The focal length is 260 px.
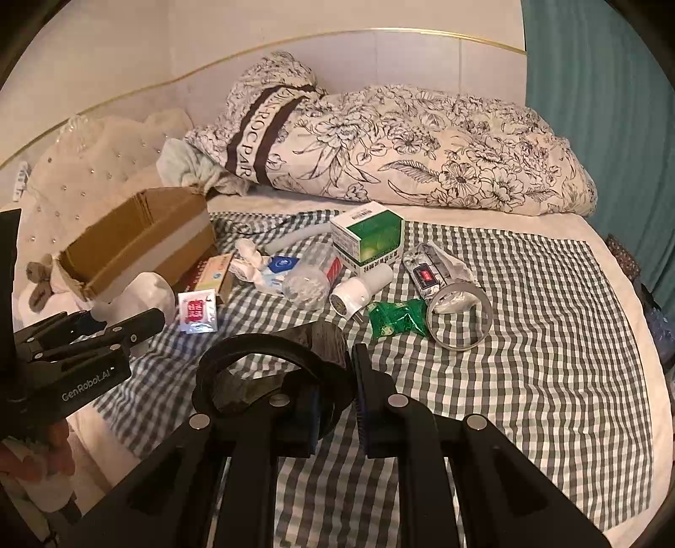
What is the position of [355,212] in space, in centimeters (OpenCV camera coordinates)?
(2.7, -11.1, 39.8)

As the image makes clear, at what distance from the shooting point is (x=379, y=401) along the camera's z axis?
7.4 centimetres

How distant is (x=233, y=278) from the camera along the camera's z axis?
1.371 feet

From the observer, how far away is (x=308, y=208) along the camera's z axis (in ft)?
1.993

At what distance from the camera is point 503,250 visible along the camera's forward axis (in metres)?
0.409

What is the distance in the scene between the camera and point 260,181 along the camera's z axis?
0.597 metres

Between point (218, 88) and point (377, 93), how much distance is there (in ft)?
3.816

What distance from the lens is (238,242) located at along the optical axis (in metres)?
0.419

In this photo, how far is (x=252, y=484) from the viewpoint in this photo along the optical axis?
0.135 feet

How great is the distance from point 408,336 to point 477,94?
120.9 centimetres

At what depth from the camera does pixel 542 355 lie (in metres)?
0.251

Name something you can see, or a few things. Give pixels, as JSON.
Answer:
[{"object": "dark roll", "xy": [269, 370]}]

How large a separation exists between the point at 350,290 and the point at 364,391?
0.254m

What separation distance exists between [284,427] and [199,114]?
189.0 centimetres

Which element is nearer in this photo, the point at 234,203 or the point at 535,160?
the point at 535,160

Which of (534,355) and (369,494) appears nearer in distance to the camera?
(369,494)

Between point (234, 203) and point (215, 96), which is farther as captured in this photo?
point (215, 96)

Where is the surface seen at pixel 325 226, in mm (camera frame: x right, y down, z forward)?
(-23, -111, 502)
